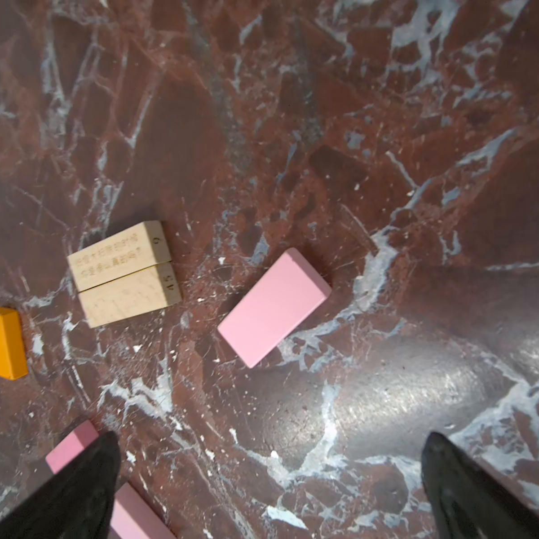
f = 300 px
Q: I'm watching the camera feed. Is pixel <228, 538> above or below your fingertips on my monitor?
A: below
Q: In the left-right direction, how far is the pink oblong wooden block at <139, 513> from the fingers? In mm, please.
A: 100 mm to the left
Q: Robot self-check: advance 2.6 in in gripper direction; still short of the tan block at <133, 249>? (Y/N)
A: Y
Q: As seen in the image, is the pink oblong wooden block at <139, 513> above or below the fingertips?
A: below
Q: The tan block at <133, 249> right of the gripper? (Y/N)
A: N
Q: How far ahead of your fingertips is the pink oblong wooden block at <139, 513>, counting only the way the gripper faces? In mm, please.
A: 74 mm
